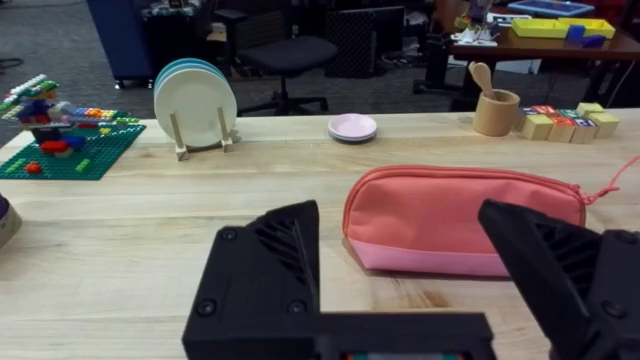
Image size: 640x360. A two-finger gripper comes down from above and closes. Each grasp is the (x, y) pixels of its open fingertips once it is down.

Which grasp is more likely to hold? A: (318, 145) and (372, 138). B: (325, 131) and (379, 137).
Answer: B

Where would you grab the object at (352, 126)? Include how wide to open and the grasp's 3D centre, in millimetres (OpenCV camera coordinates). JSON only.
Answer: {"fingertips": [[325, 131], [379, 133]], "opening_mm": 90, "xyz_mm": [58, -85, 604]}

